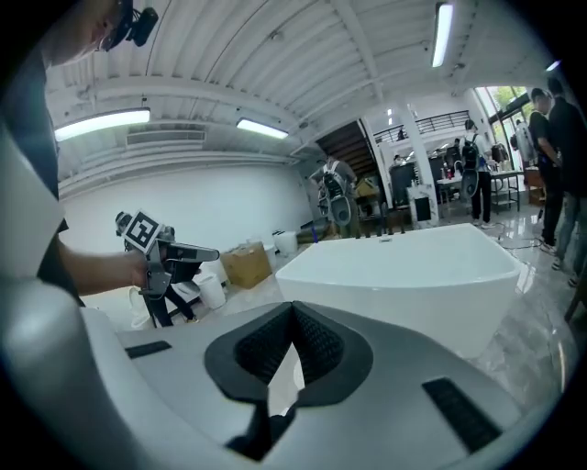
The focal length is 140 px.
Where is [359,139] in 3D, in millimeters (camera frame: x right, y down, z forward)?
(1822, -2674, 3128)

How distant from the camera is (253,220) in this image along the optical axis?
3304 millimetres

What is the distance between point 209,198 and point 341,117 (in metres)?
3.48

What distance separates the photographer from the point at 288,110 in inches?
85.49

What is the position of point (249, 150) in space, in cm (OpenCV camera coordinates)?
(-112.0, -222.8, 310.6)

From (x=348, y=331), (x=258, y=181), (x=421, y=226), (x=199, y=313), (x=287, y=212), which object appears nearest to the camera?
(x=348, y=331)

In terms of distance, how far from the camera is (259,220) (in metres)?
3.42

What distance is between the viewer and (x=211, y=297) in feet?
6.07

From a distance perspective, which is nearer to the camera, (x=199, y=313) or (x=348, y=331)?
(x=348, y=331)

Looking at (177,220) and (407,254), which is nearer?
(407,254)

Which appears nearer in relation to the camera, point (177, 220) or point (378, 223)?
point (177, 220)

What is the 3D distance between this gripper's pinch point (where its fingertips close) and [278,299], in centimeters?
178.8

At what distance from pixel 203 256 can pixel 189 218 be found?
269.8cm

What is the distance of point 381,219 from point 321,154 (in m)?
3.19

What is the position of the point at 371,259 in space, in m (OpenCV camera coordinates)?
(0.524, 0.147, 0.836)

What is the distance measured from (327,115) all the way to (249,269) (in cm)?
385.3

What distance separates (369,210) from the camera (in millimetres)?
3154

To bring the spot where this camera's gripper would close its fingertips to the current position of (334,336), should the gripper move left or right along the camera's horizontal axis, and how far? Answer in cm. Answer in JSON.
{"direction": "right", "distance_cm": 2.9}

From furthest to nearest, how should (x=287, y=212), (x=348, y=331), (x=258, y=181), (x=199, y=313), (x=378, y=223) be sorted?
(x=287, y=212) > (x=258, y=181) > (x=378, y=223) > (x=199, y=313) > (x=348, y=331)

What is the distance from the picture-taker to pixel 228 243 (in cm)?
279.4

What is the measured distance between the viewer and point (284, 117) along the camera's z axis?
6.994ft

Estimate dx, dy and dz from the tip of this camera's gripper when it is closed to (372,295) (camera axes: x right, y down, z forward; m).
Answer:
(0.398, 0.231, 0.486)

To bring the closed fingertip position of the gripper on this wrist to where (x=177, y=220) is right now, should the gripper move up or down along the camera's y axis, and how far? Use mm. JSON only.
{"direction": "up", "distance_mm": 352}

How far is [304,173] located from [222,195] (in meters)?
3.32

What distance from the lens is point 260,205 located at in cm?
351.0

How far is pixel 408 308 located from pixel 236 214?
126.02 inches

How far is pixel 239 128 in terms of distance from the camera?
2223 mm
